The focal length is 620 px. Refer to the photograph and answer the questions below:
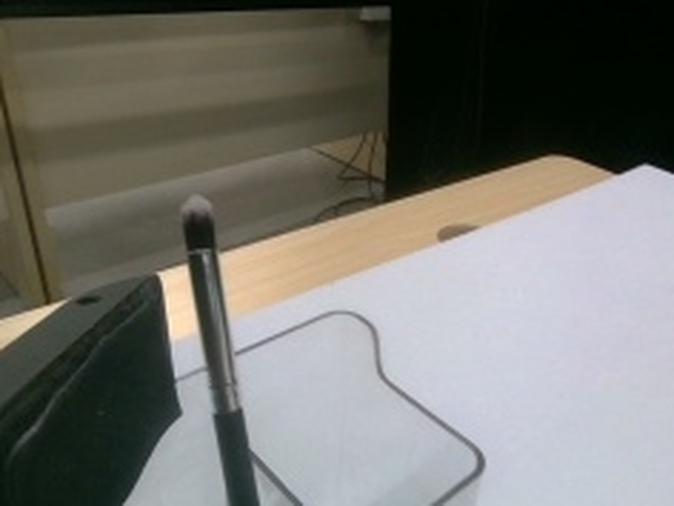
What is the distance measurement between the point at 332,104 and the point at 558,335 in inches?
65.47

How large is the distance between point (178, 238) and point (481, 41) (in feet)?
3.19

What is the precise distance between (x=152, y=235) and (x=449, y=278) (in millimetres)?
1507

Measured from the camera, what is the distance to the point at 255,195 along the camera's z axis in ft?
6.82

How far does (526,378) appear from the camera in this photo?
316 millimetres

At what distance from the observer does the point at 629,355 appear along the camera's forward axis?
335 mm

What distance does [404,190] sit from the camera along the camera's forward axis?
1658mm

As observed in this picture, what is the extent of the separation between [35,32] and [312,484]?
1.35 m

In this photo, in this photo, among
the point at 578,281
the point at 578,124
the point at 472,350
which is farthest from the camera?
the point at 578,124

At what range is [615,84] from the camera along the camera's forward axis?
1274 millimetres

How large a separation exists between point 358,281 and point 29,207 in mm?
1232

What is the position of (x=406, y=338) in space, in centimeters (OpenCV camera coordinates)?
(3.9, 4.7, 34.1)

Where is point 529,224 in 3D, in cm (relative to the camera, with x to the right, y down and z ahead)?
(15.3, -2.3, 47.8)

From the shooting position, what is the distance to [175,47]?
1513 mm

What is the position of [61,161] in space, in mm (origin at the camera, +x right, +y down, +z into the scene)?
(-603, -202, 1440)

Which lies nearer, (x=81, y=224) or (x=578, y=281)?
(x=578, y=281)

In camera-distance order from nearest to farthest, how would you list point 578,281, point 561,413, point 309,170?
point 561,413
point 578,281
point 309,170

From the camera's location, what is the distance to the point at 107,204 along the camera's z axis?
1874mm

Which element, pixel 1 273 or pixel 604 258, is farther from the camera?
pixel 1 273

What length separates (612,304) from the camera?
0.38 metres

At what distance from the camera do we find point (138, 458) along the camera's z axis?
0.278 feet

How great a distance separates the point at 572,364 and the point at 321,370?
0.20 m

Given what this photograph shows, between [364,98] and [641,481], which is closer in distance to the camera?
[641,481]
